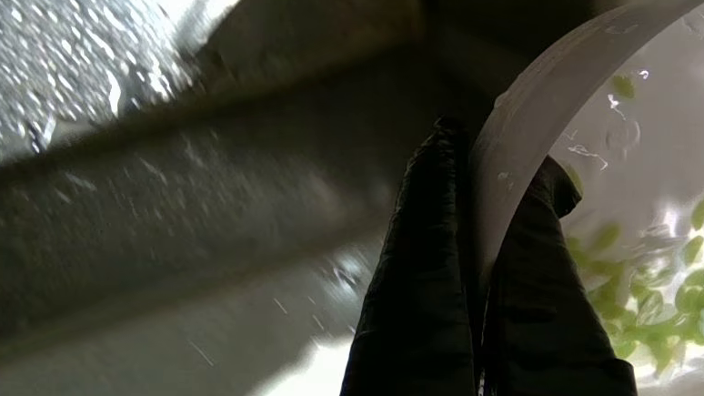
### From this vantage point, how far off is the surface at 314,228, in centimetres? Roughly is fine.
The surface at 314,228 has a depth from the camera of 19 centimetres.

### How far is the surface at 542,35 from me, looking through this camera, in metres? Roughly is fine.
Measured from the camera, the surface at 542,35 is 0.20 metres away.

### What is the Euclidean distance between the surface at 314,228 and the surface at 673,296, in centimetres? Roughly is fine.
As the crow flies, the surface at 314,228 to the surface at 673,296 is 11 centimetres.

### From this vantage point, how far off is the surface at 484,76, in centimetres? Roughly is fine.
The range from the camera to the surface at 484,76 is 21 centimetres.

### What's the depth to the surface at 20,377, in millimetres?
Seen from the camera, the surface at 20,377 lies at a depth of 194 millimetres.

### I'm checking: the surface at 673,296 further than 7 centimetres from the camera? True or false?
true

